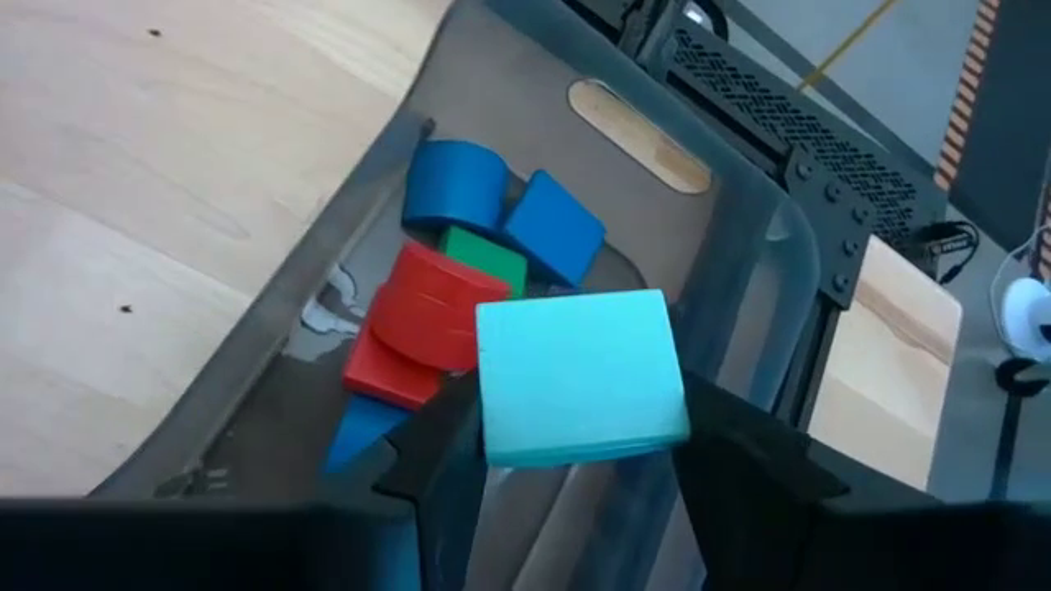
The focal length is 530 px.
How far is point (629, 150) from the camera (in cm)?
24.8
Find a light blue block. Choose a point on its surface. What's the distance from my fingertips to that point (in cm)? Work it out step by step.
Where the fingertips would meet: pixel (581, 389), depth ≈ 10.9 cm
Light blue block: pixel (583, 376), depth ≈ 9.2 cm
Ahead = object depth − fingertip depth = 9.2 − 10.9 = -1.7 cm
Right of the fingertips ≈ -0.1 cm
Down from the fingertips ≈ -0.5 cm
Total distance = √(ahead² + right² + down²) = √((-1.7)² + (-0.1)² + (-0.5)²) = 1.8 cm
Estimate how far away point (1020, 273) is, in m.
1.714
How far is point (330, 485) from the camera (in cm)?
6.2
